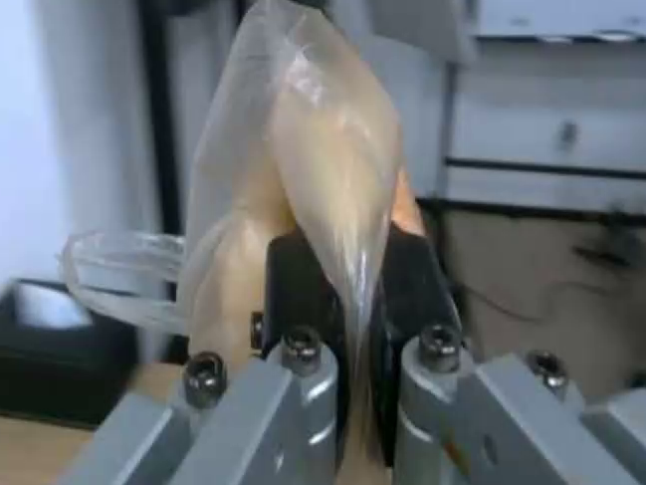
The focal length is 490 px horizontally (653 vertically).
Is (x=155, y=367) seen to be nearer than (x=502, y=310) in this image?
Yes

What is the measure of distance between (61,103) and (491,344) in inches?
75.75

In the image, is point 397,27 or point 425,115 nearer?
point 397,27

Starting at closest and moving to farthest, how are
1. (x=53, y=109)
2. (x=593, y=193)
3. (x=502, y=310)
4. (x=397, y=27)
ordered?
(x=53, y=109), (x=397, y=27), (x=502, y=310), (x=593, y=193)

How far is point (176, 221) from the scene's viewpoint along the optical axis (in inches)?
31.91

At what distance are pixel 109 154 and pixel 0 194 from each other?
158 millimetres

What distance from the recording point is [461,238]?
2.792 metres

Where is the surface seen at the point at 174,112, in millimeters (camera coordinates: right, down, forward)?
(-232, -153, 742)

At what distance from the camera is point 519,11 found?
2449 mm

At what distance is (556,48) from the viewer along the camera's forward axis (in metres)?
2.614

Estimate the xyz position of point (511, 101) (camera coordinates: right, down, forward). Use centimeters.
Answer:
(104.9, -59.5, 274.1)

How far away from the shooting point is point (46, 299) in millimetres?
642

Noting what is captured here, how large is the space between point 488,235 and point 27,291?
2.549 m

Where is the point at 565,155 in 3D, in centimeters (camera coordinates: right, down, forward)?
(138.8, -37.4, 282.7)

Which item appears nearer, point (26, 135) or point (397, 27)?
point (26, 135)

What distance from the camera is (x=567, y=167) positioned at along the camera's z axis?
2810 millimetres

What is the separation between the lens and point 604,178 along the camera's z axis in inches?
111.14

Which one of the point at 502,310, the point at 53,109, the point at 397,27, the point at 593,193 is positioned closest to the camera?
the point at 53,109

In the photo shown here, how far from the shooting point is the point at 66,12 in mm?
613

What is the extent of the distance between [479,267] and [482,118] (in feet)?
2.185

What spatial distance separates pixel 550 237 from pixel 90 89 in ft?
8.832

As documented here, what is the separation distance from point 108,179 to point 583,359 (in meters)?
2.019

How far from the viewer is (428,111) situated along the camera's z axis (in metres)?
2.788
